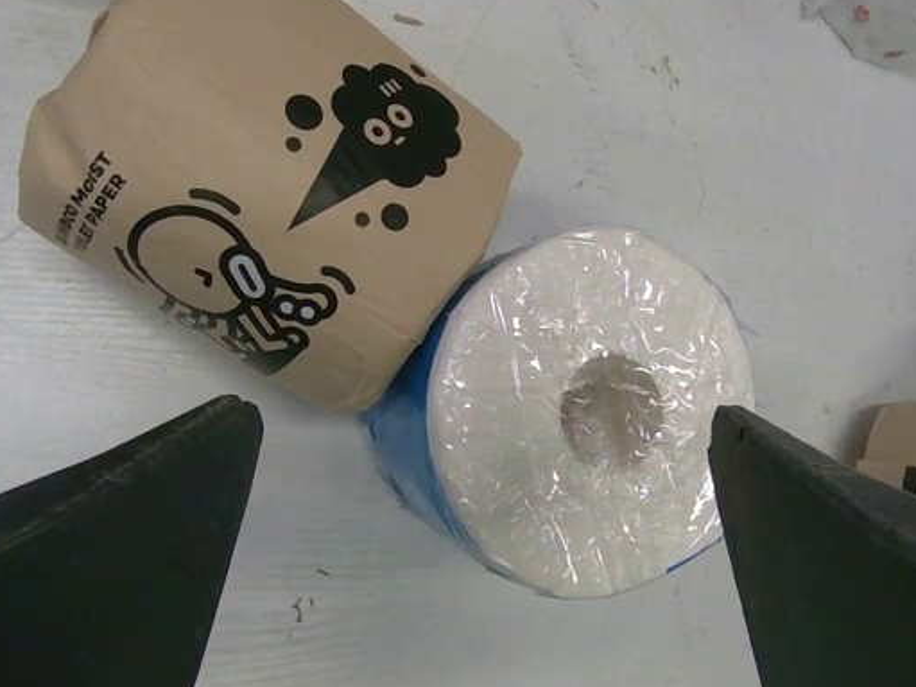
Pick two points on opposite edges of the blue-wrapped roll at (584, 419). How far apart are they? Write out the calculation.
Real size ≈ 10.9 cm
Endpoints: (479, 559), (698, 270)
Size in the image = √((698 − 479)² + (559 − 270)²) = 363 px
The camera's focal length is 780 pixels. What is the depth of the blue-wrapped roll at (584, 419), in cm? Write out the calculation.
Depth = focal length × real size / size in the image = 780 × 10.9 / 363 = 23.4 cm
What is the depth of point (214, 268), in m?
0.206
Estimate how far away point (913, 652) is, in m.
0.075
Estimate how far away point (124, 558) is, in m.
0.099
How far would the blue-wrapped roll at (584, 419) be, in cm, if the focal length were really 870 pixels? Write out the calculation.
Depth = focal length × real size / size in the image = 870 × 10.9 / 363 = 26.1 cm
